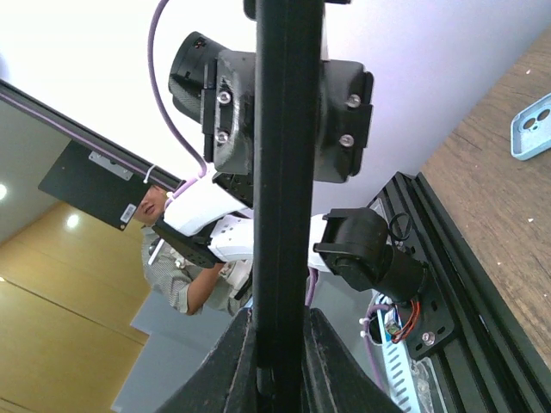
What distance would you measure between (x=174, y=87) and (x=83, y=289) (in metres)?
2.869

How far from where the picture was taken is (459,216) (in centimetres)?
45.3

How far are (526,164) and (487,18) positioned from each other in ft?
1.018

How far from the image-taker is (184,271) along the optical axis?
139.1cm

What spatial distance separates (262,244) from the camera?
7.1 cm

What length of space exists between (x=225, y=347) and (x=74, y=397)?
271.4 centimetres

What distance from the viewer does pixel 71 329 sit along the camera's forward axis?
241.6cm

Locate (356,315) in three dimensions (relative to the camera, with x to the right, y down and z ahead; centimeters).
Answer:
(14.0, 18.3, 56.4)

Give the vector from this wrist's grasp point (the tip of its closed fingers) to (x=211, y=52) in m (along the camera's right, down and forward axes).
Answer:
(-0.051, -0.157, 0.171)

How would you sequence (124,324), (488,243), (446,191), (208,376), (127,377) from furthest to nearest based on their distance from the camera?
1. (124,324)
2. (127,377)
3. (446,191)
4. (488,243)
5. (208,376)

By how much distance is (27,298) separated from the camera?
2.476 metres

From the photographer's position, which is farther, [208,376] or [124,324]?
[124,324]

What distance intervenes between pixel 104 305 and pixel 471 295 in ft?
9.202

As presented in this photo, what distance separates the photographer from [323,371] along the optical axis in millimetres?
61

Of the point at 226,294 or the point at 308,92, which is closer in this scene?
the point at 308,92

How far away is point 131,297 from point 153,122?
238.1 centimetres

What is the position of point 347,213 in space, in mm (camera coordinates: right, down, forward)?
(93, 9, 425)

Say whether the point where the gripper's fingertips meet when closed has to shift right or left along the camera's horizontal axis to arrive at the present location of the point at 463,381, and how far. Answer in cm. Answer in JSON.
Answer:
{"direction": "right", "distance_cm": 18.2}

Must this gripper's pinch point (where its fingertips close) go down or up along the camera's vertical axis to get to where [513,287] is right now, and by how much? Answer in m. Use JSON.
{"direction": "down", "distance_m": 0.046}

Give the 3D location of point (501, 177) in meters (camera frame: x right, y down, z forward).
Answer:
(0.286, -0.036, 0.417)

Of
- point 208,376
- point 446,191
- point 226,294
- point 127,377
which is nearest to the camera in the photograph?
point 208,376

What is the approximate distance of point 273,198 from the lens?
0.068 meters

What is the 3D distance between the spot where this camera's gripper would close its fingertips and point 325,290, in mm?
657

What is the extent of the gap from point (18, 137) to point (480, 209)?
3.158 meters

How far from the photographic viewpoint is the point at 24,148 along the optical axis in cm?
264.0

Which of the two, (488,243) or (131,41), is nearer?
(488,243)

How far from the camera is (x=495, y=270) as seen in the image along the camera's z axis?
1.168ft
